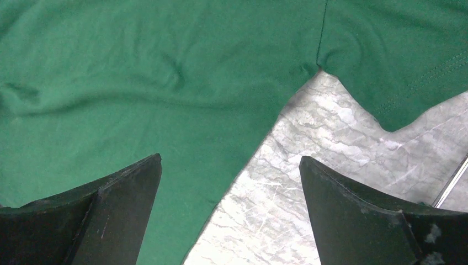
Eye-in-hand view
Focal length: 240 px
(1) Are you pointing at the green cloth @ [138, 77] closely enough that the miss is under 0.05 metres?
Solution: nope
(2) How far must I push the gripper forward so the fingertips line up with the green cloth @ [138, 77]?
Solution: 0.112 metres
